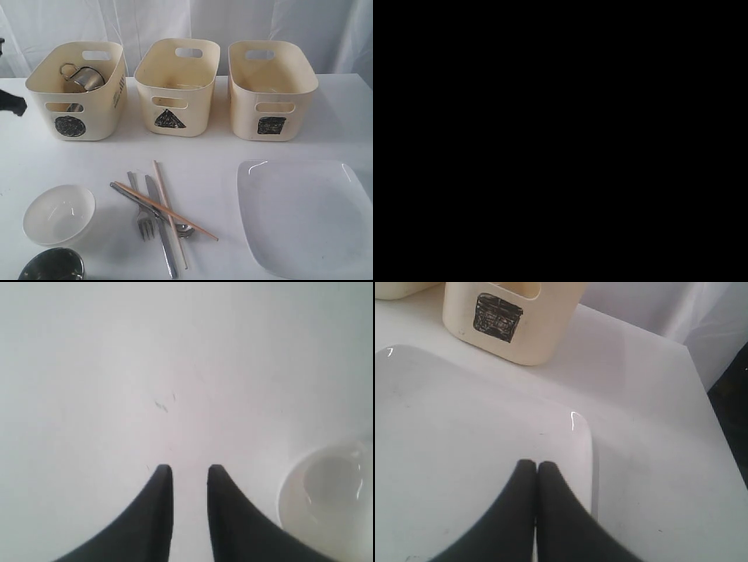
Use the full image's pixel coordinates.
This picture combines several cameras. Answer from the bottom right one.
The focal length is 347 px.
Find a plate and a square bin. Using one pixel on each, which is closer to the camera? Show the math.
Plate: pixel (419, 448), depth ≈ 31.5 cm
Square bin: pixel (517, 301), depth ≈ 40.6 cm
Comparison: 31.5 < 40.6
Closer: plate
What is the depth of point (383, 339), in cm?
42.1
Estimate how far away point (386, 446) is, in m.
0.307
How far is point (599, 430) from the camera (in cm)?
42.1
